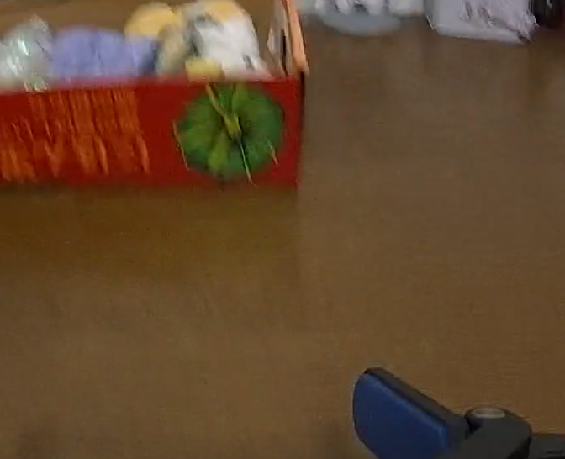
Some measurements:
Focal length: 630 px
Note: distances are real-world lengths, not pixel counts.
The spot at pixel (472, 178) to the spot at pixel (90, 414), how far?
25.8 cm
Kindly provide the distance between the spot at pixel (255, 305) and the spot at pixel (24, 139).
15.9 cm
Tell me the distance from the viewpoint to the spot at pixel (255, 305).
27.5 cm
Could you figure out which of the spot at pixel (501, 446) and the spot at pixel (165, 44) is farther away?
The spot at pixel (165, 44)
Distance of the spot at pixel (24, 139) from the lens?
31.9 cm
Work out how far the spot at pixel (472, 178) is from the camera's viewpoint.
36.8 cm
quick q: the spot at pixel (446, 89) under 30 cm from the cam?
Nope
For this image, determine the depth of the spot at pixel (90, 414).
22.2 cm
